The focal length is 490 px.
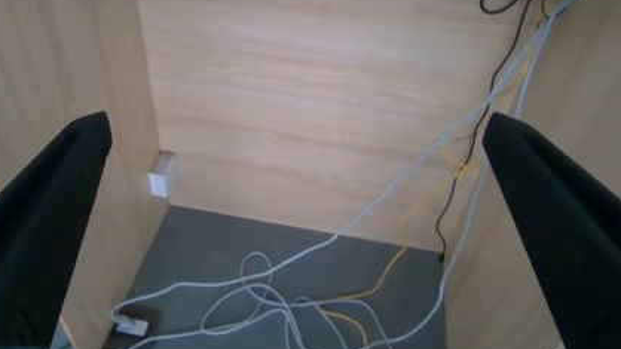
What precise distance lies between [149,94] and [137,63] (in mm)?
105

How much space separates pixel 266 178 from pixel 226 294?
11.82 inches

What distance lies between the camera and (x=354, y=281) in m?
1.26

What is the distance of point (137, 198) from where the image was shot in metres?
1.14

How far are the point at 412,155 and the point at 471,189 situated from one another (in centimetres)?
15.2

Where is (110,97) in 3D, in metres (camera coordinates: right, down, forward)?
(-0.370, -0.145, 0.900)

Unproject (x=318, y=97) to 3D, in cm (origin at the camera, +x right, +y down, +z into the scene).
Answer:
(2.1, -16.2, 103.4)

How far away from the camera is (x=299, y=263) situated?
1.29 meters

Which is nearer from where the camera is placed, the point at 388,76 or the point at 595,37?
the point at 595,37

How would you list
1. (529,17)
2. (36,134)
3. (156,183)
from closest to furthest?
(36,134)
(529,17)
(156,183)

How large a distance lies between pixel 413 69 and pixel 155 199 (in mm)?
713

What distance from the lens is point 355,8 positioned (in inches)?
34.88

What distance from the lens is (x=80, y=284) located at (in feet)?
3.13

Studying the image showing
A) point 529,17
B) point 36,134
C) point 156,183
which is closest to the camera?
point 36,134

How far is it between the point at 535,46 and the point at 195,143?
2.431 feet

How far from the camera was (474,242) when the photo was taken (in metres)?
1.09

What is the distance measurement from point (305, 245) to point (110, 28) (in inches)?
29.03

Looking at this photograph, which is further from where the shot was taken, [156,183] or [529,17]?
[156,183]

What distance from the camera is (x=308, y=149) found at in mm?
1149

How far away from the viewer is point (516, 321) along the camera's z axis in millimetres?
863

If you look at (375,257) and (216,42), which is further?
(375,257)

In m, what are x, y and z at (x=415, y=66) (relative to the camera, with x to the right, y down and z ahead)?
(0.203, -0.208, 0.957)

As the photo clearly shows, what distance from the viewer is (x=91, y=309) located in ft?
3.38
